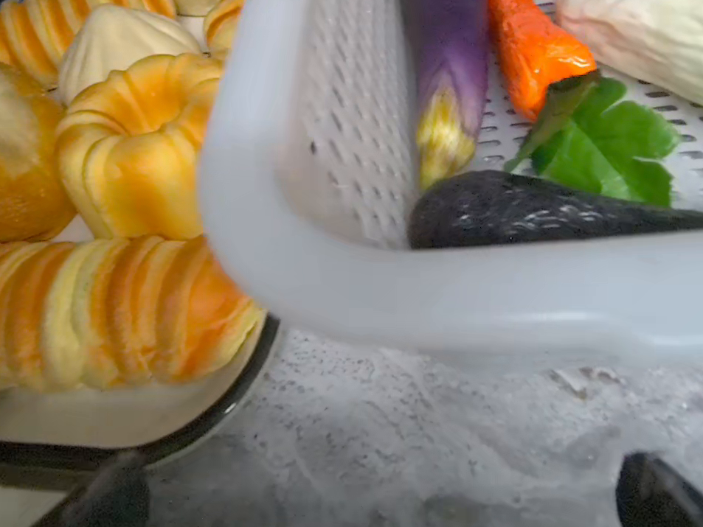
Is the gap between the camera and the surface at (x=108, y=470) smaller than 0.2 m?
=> Yes
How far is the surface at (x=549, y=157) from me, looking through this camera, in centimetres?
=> Maybe 17.7 cm.
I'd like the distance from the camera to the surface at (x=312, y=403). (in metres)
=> Maybe 0.165 m.
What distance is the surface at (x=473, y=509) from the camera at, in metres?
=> I'd say 0.142 m.
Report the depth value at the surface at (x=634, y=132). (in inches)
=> That's 6.4 in.
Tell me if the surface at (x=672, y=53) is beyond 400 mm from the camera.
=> No
